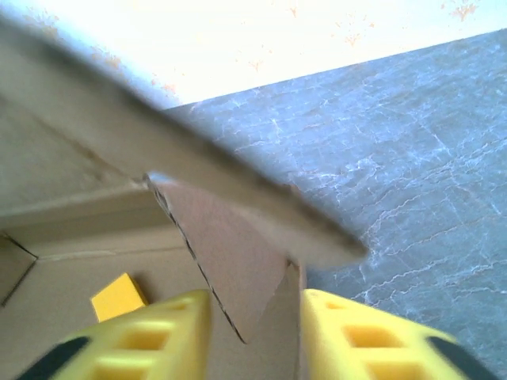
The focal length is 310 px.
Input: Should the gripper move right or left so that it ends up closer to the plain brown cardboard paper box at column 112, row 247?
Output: left
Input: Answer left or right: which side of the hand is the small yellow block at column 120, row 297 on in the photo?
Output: left
